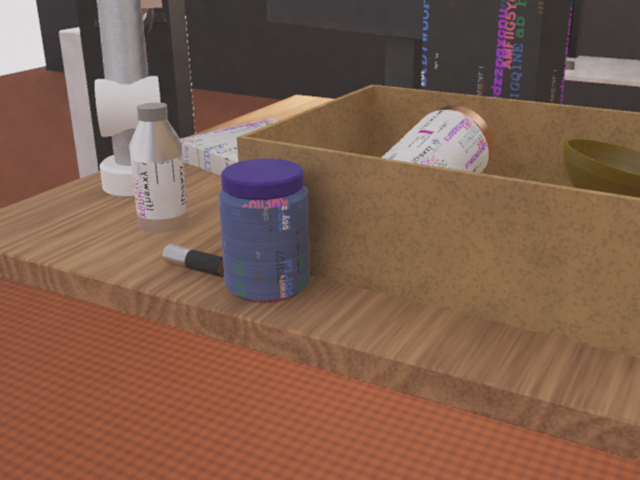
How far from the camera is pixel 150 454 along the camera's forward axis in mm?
1588

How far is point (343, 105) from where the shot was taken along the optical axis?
83.7 cm

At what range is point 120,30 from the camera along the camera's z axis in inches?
34.57

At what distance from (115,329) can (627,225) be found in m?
1.737

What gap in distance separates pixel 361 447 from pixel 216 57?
3.619 meters

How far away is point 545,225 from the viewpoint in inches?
22.33

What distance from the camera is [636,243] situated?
1.760ft

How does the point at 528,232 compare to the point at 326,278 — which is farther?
the point at 326,278

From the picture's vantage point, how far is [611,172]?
640 mm

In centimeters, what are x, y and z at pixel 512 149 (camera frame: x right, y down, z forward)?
(20.7, -9.7, 82.7)

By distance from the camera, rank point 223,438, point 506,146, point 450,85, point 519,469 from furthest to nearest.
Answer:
point 223,438 → point 519,469 → point 450,85 → point 506,146

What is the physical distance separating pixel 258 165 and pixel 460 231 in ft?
0.587

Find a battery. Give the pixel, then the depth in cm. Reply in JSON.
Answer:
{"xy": [194, 260], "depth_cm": 70.5}

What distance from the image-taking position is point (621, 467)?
60.14 inches

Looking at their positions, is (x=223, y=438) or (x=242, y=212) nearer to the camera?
(x=242, y=212)

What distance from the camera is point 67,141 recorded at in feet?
12.590

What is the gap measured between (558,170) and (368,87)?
0.762 ft

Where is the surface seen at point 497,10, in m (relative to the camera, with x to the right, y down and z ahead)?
(0.199, -0.257, 0.861)
